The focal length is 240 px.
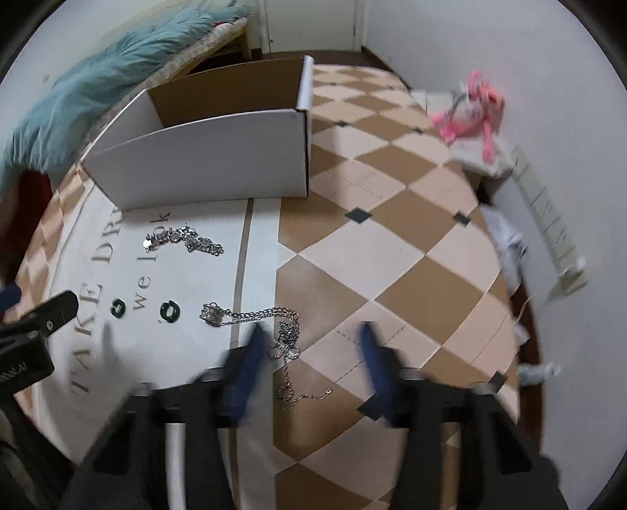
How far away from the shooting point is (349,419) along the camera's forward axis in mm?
106

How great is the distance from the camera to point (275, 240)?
0.502ft

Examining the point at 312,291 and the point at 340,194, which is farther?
the point at 340,194

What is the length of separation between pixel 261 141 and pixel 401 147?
0.459 feet

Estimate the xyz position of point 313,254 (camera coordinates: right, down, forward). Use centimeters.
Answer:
(0.1, -0.7, 14.8)

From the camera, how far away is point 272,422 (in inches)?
4.19

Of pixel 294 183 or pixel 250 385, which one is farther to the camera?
pixel 294 183

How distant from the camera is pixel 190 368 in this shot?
0.386 feet

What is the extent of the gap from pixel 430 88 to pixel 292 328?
4.242 feet

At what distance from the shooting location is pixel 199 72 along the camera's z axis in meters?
0.157

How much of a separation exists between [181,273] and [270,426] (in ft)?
0.357

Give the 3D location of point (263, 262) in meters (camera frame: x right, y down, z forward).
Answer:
(-0.029, -0.003, 0.146)

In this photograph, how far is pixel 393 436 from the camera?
3.97 inches

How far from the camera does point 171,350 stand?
12.1 cm

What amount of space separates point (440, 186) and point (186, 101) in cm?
26.0

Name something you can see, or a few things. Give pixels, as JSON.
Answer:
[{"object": "sparkling bracelet", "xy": [184, 240]}, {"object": "silver chain", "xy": [267, 314]}]

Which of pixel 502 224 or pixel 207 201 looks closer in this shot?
pixel 207 201

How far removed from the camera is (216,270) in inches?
5.67
